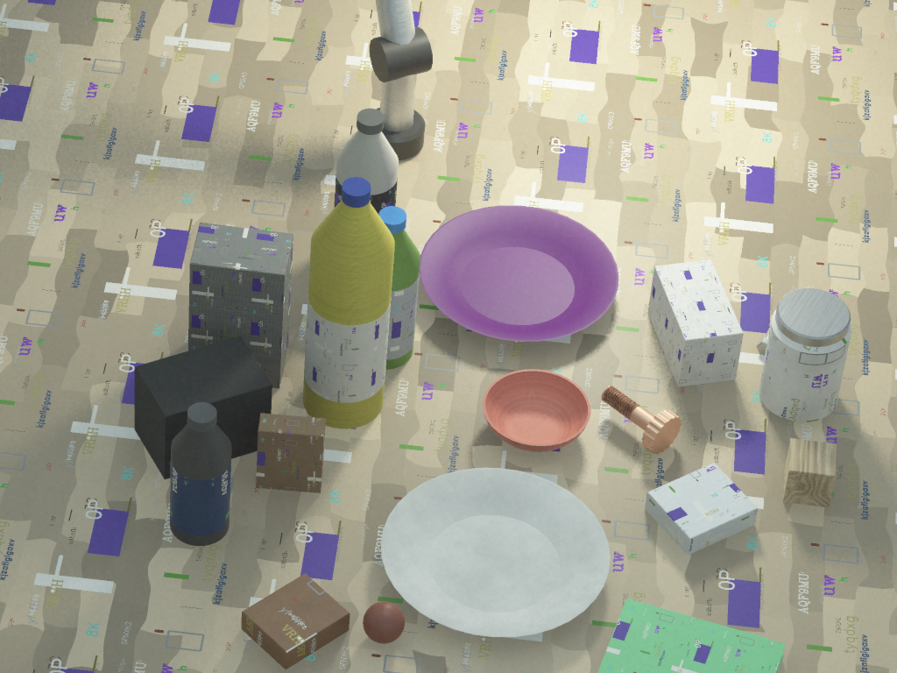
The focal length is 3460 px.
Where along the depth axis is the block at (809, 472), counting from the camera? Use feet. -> 12 feet
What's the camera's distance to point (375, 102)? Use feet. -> 14 feet
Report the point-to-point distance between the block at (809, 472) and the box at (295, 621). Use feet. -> 2 feet
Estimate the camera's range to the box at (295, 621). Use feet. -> 12 feet
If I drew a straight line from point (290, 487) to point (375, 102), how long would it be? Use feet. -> 2 feet
